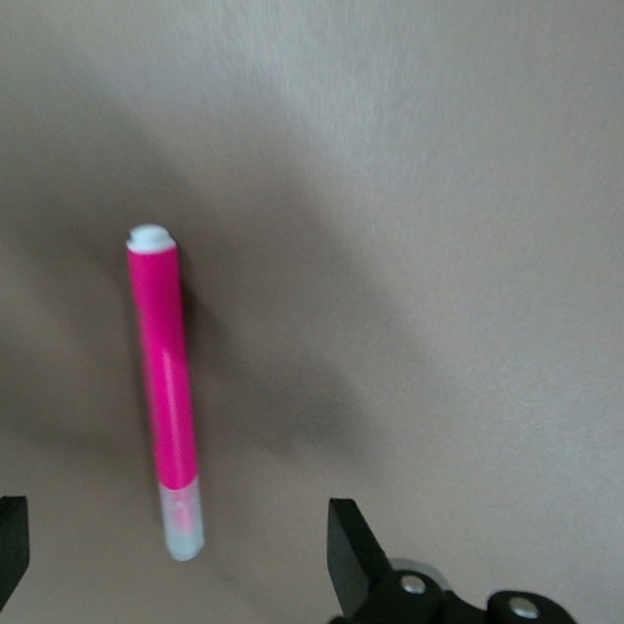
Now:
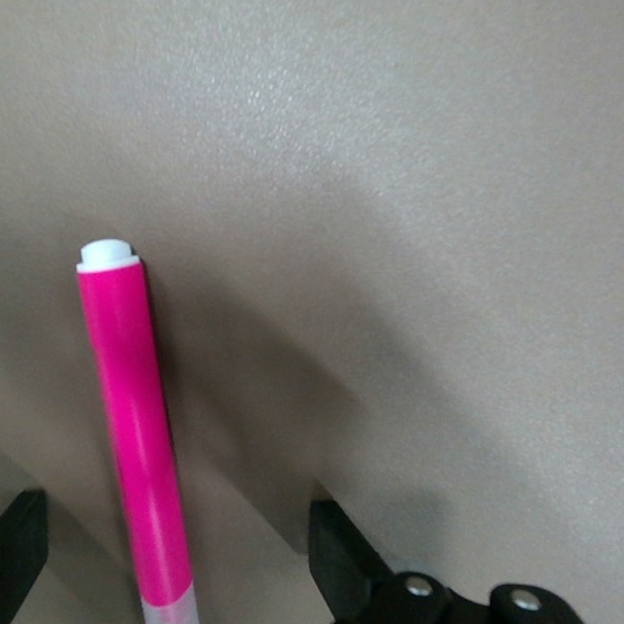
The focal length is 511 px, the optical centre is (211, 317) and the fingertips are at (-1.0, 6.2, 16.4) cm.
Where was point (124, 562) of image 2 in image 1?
[145, 451]
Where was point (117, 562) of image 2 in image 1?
[139, 451]
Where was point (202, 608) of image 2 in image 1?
[204, 498]
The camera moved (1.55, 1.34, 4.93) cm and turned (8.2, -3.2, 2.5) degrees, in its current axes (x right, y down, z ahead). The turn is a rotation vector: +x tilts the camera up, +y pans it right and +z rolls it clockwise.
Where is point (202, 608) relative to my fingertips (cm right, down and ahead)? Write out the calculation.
Match in image 1: (204, 498)
Lens distortion: small
Corrected for the turn = (204, 498) rotated by (-8.2, 3.2, -2.5) degrees = (243, 585)
Disparity in x = 243 - 202 = 41 px
Pixels from centre = 243 - 211 = 32 px
Depth = (focal length × move right - pixels from centre × move ahead) / disparity = (511 × 1.55 - 32 × 4.93) / 41 = (792.05 - 157.76) / 41 = 634.29 / 41 = 15.5 cm
Right of the camera = (x - centre x) × depth / focal length = (202 - 211) × 15.5 / 511 = -0.3 cm
Down from the camera = (y - centre y) × depth / focal length = (608 - 317) × 15.5 / 511 = 8.8 cm
Offset = (right, down, depth) - fingertips = (-0.3, 8.8, 15.5) - (-1.0, 6.2, 16.4) = (0.7, 2.6, -0.9) cm
Between the fingers? no
